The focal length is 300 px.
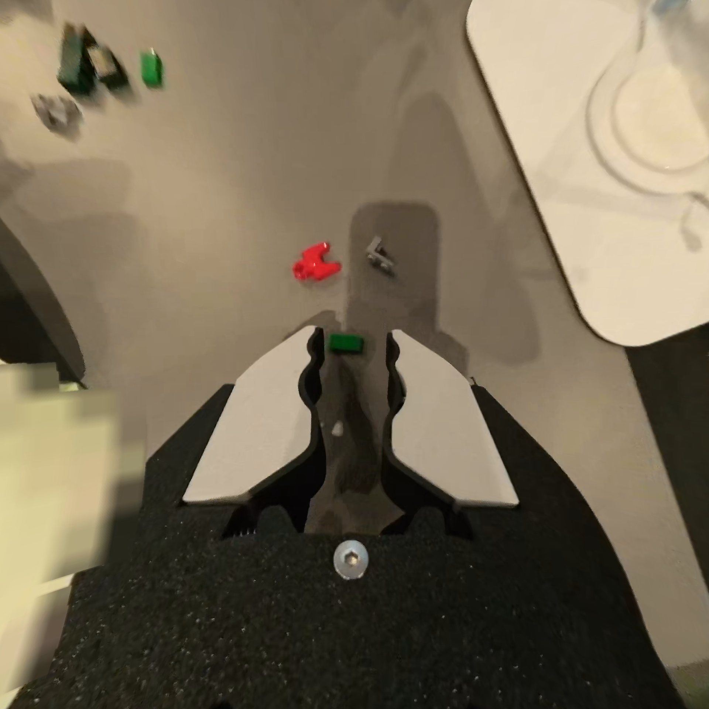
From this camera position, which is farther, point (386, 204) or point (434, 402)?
point (386, 204)

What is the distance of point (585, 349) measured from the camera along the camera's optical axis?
0.536 ft

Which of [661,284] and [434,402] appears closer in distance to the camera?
[434,402]

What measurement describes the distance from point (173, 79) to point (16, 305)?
0.144 meters

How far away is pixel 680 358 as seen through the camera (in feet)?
0.544

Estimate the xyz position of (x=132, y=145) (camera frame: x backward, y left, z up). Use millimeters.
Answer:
(-158, 118, 111)

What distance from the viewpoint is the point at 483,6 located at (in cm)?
17.3

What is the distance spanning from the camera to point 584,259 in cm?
16.4

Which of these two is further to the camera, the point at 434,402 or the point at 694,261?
the point at 694,261

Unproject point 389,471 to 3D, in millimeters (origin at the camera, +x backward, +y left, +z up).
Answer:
(-72, -9, -28)

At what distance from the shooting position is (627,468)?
15.8 cm

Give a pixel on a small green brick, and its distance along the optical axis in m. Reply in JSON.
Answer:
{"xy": [346, 342], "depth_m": 0.151}

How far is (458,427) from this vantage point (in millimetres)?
79

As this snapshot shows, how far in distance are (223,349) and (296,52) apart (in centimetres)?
17.2

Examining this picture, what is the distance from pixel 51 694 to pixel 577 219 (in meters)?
0.239

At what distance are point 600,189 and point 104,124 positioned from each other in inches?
10.78

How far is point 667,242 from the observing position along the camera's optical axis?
16.7cm

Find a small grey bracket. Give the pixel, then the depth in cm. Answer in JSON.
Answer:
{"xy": [379, 258], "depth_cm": 15.5}

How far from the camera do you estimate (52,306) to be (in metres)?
0.149
